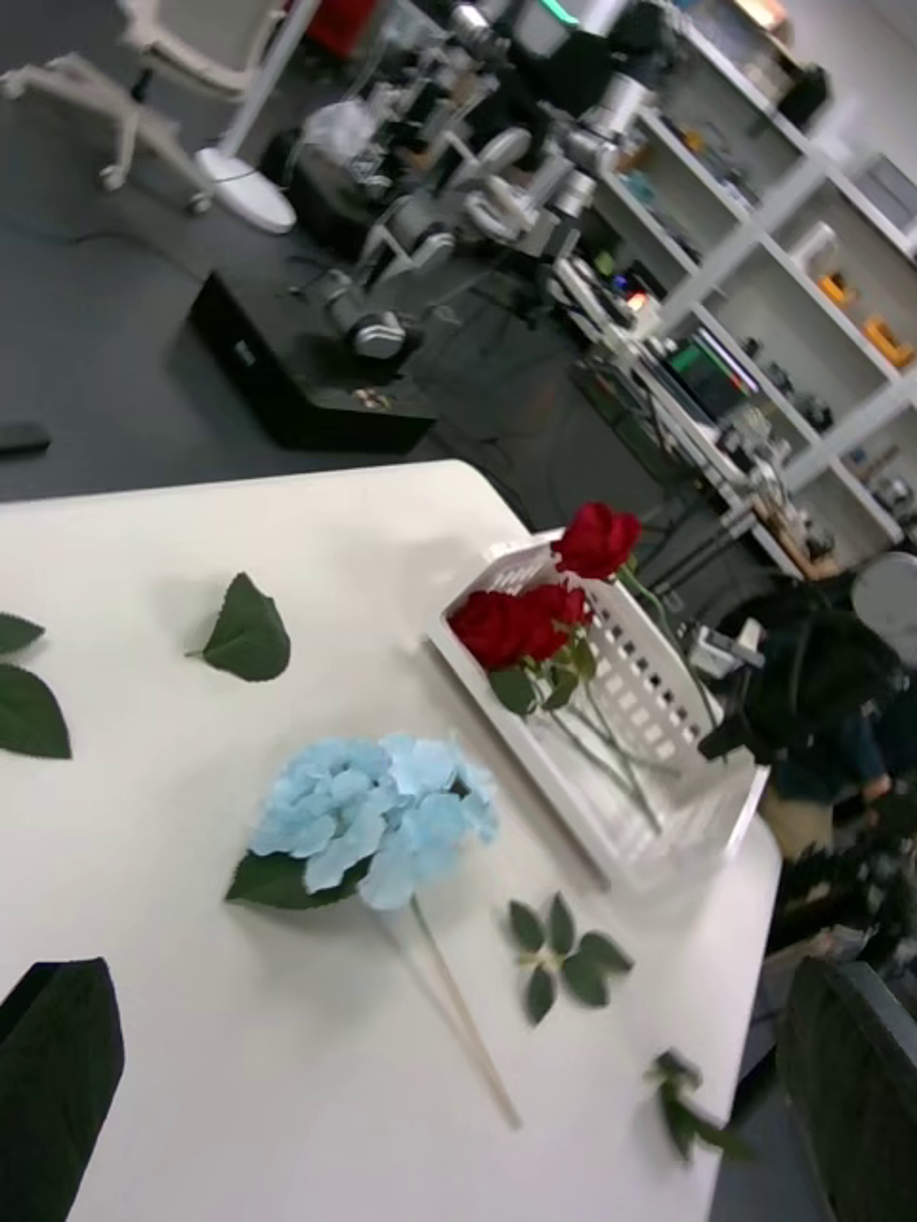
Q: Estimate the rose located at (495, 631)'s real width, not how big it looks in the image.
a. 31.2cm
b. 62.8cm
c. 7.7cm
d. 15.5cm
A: c
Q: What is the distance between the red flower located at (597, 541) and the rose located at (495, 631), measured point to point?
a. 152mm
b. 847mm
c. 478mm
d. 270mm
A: a
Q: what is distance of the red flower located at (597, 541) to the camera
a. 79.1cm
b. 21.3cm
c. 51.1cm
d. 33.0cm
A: a
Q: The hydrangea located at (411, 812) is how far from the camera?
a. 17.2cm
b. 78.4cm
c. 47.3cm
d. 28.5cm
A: c
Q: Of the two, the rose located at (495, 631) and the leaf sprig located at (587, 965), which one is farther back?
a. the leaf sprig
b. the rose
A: b
